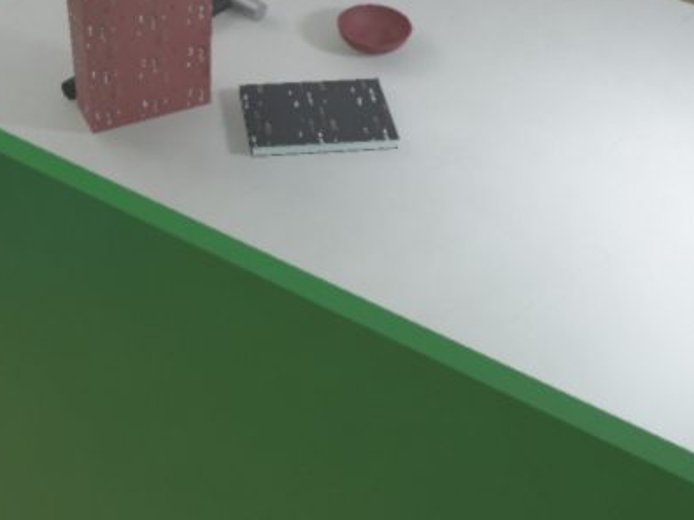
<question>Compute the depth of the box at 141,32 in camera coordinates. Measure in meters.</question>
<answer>That's 1.12 metres.</answer>
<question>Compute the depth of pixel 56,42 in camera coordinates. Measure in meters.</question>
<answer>That's 1.30 metres.</answer>
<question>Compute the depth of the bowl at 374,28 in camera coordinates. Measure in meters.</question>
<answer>That's 1.38 metres.</answer>
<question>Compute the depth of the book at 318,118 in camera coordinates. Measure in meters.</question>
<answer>That's 1.22 metres.</answer>
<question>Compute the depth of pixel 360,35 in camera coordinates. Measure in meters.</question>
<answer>That's 1.37 metres.</answer>
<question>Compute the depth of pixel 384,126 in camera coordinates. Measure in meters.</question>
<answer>That's 1.22 metres.</answer>
